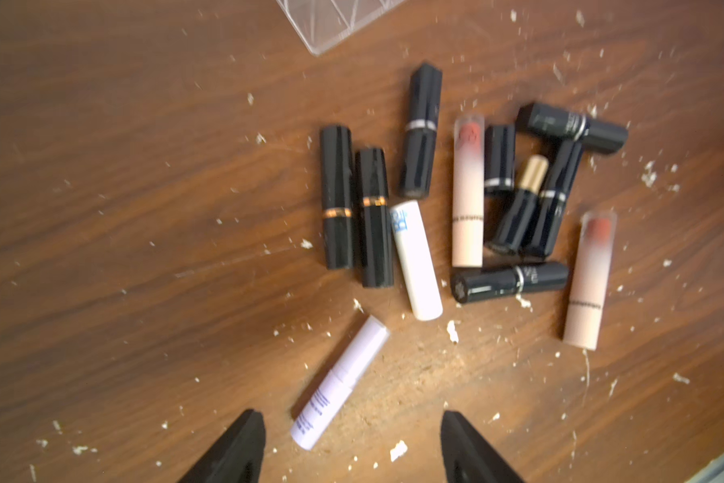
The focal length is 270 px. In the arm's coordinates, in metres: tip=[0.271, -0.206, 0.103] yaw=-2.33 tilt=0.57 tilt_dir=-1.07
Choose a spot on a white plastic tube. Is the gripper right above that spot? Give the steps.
White plastic tube: pixel (339, 383)
Where the gripper would land: (324, 355)
Error right in the image ≈ 0.007 m
Error up in the image ≈ -0.012 m
Image right, in the arm's axes = (cos(yaw), sin(yaw)) = (cos(-2.33), sin(-2.33)) = (-0.688, -0.725)
Image up, in the arm's axes = (-sin(yaw), cos(yaw)) = (0.725, -0.688)
Move = error right · image right + error up · image up = 0.007 · (-0.688, -0.725) + (-0.012) · (0.725, -0.688) = (-0.014, 0.003) m
Goal = tip + move = (0.271, -0.206) + (-0.014, 0.003) = (0.257, -0.203) m
Distance to move = √((-0.014)² + 0.003²) = 0.014 m
Lined up (within 0.02 m)? 0.014 < 0.02, so yes
